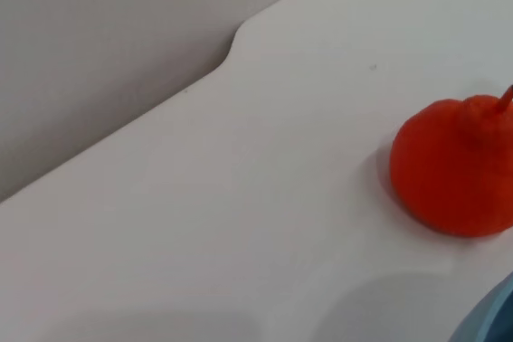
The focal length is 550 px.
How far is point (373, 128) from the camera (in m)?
0.369
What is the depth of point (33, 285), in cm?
28.3
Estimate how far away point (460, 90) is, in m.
0.399
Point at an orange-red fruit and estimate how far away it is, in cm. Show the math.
Location: (467, 170)
Edges: (451, 100), (480, 235)
Size in pixels = sqrt((480 - 451)**2 + (235 - 100)**2) = 138 px
True size ~ 7.7 cm
Distance = focal length * true size / size in pixels = 550 * 7.7 / 138 = 30.7 cm
